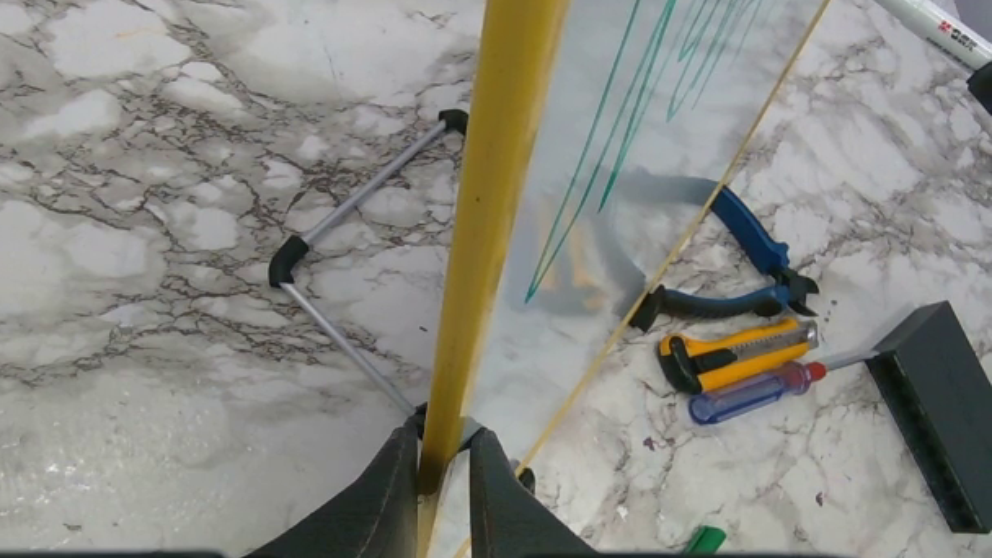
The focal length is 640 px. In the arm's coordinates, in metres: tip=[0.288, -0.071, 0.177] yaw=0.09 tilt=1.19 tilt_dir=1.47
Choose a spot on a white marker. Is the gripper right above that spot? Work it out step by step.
White marker: at (938, 28)
Where the gripper would land: (305, 493)
Gap right in the picture ≈ 0.168 m
Gap up in the picture ≈ 0.152 m
Picture right, in the arm's axes = (cos(yaw), sin(yaw)) = (cos(0.09), sin(0.09)) = (0.996, 0.090)
Picture up, in the arm's axes = (-sin(yaw), cos(yaw)) = (-0.090, 0.996)
Move = gap right × picture right + gap up × picture up = 0.168 × (0.996, 0.090) + 0.152 × (-0.090, 0.996) = (0.154, 0.167) m
Target = tip + move = (0.288, -0.071) + (0.154, 0.167) = (0.442, 0.096) m
Length of the move = √(0.154² + 0.167²) = 0.227 m
Lined up (within 0.02 m)? 0.227 ≥ 0.02, so no
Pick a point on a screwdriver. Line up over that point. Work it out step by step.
Screwdriver: at (754, 392)
Where the gripper would land: (305, 493)
Gap right in the picture ≈ 0.279 m
Gap up in the picture ≈ 0.072 m
Picture right, in the arm's axes = (cos(yaw), sin(yaw)) = (cos(0.09), sin(0.09)) = (0.996, 0.090)
Picture up, in the arm's axes = (-sin(yaw), cos(yaw)) = (-0.090, 0.996)
Move = gap right × picture right + gap up × picture up = 0.279 × (0.996, 0.090) + 0.072 × (-0.090, 0.996) = (0.271, 0.097) m
Target = tip + move = (0.288, -0.071) + (0.271, 0.097) = (0.559, 0.026) m
Length of the move = √(0.271² + 0.097²) = 0.288 m
Lined up to begin with (within 0.02 m)? 0.288 ≥ 0.02, so no
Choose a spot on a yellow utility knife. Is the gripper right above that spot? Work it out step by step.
Yellow utility knife: at (695, 364)
Where the gripper would land: (305, 493)
Gap right in the picture ≈ 0.223 m
Gap up in the picture ≈ 0.083 m
Picture right, in the arm's axes = (cos(yaw), sin(yaw)) = (cos(0.09), sin(0.09)) = (0.996, 0.090)
Picture up, in the arm's axes = (-sin(yaw), cos(yaw)) = (-0.090, 0.996)
Move = gap right × picture right + gap up × picture up = 0.223 × (0.996, 0.090) + 0.083 × (-0.090, 0.996) = (0.215, 0.103) m
Target = tip + move = (0.288, -0.071) + (0.215, 0.103) = (0.503, 0.032) m
Length of the move = √(0.215² + 0.103²) = 0.238 m
Lined up (within 0.02 m)? 0.238 ≥ 0.02, so no
